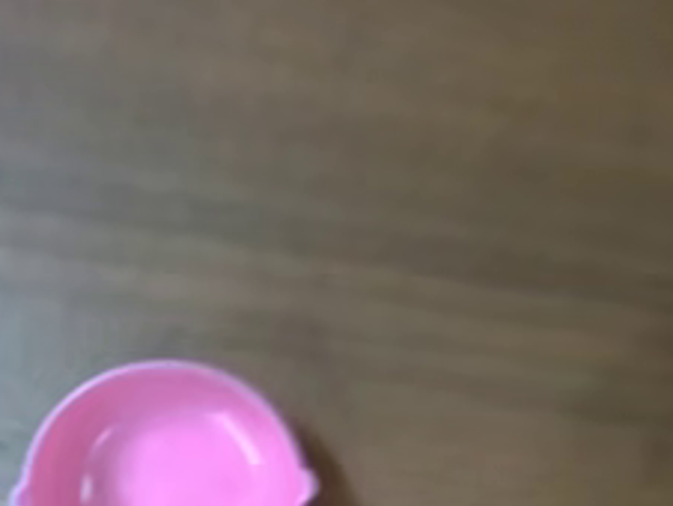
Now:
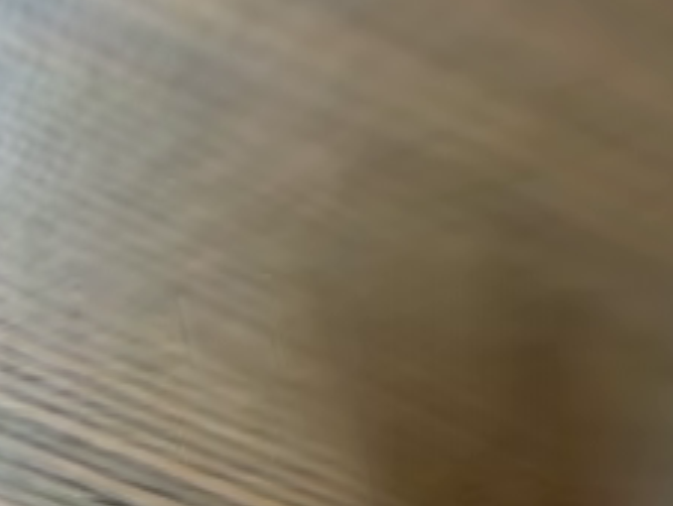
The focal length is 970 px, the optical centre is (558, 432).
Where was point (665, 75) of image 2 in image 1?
[191, 235]
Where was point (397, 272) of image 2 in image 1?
[97, 334]
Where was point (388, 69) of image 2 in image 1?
[76, 263]
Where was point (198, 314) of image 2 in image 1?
[20, 368]
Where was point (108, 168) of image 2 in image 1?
out of view
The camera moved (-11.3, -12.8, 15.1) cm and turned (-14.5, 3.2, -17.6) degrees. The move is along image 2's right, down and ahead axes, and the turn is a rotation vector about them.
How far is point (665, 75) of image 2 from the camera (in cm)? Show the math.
In image 1: (191, 235)
Lens distortion: small
Corrected for the turn = (191, 235) rotated by (14.5, -3.2, 17.6) degrees = (213, -175)
Shift in x = 213 - 665 = -452 px
Pixels from centre = 213 - 558 = -345 px
Depth = (focal length * move right - pixels from centre * move ahead) / shift = (970 * (-11.3) - (-345) * 15.1) / (-452) = (-10961 - (-5209.5)) / (-452) = -5751.5 / (-452) = 12.7 cm
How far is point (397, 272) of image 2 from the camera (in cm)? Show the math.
In image 1: (97, 334)
Lens distortion: small
Corrected for the turn = (97, 334) rotated by (14.5, -3.2, 17.6) degrees = (86, -93)
Shift in y = -93 - 272 = -365 px
Pixels from centre = -93 - 432 = -525 px
Depth = (focal length * move down - pixels from centre * move ahead) / shift = (970 * (-12.8) - (-525) * 15.1) / (-365) = (-12416 - (-7927.5)) / (-365) = -4488.5 / (-365) = 12.3 cm
